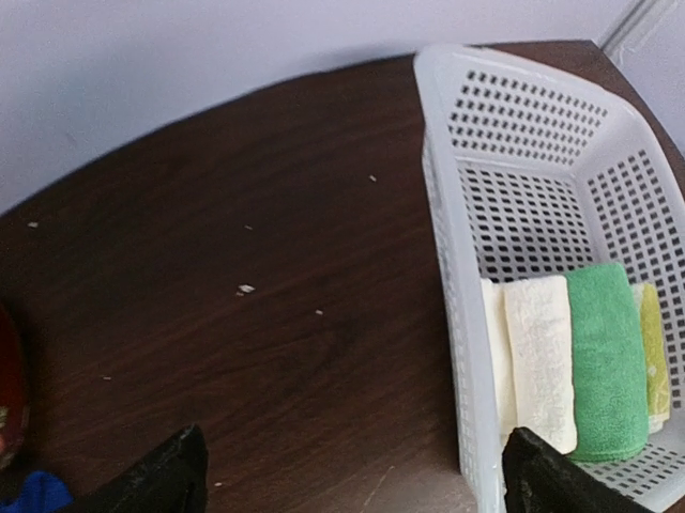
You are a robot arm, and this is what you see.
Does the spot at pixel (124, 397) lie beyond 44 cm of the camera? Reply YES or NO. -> NO
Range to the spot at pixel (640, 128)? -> 25.8 cm
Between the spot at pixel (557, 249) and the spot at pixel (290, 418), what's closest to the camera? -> The spot at pixel (290, 418)
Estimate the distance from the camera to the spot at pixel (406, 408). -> 24.3 cm
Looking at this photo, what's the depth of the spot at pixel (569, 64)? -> 43.7 cm
